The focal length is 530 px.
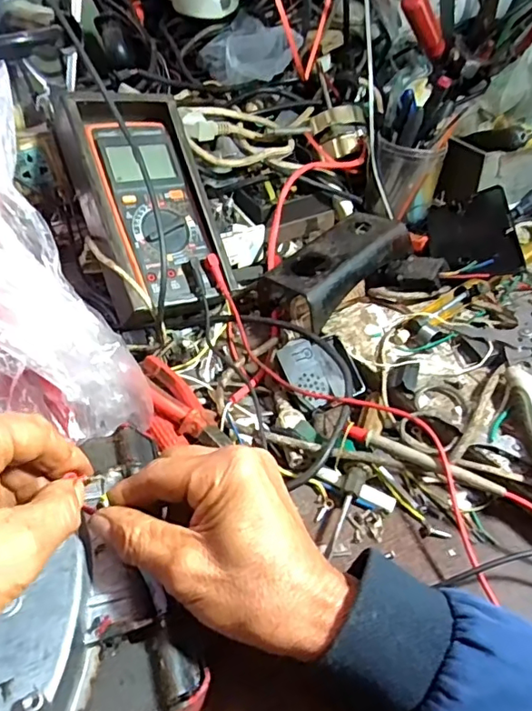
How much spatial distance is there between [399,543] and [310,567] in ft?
0.41

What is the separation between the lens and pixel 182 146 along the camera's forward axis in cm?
50.8

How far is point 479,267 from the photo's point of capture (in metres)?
0.47

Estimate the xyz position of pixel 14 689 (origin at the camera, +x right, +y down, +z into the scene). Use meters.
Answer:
(-0.107, 0.141, 0.226)

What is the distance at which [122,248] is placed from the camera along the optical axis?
0.45m

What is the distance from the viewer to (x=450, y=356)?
44.6 centimetres

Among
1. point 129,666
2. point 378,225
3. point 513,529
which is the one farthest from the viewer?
point 378,225

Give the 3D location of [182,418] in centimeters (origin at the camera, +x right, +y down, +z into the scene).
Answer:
(-6.1, 4.6, 38.9)

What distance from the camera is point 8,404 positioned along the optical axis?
0.32 meters

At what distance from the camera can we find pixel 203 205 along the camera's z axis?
500mm

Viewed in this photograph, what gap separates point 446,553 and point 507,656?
0.400ft

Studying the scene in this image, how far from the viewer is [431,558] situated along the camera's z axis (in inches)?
13.59

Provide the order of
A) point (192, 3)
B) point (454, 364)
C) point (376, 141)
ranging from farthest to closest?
point (192, 3) → point (376, 141) → point (454, 364)

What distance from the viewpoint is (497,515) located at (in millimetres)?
366

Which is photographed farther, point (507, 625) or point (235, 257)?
point (235, 257)

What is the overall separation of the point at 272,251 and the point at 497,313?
0.23m

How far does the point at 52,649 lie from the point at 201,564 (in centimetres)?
7.6

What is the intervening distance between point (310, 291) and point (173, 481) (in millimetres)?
243

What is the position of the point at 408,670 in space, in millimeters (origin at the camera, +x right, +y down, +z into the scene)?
(62, 135, 229)

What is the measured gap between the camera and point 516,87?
0.61 meters

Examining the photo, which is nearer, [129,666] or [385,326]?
[129,666]

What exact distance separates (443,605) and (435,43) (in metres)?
0.69

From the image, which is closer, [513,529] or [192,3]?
[513,529]
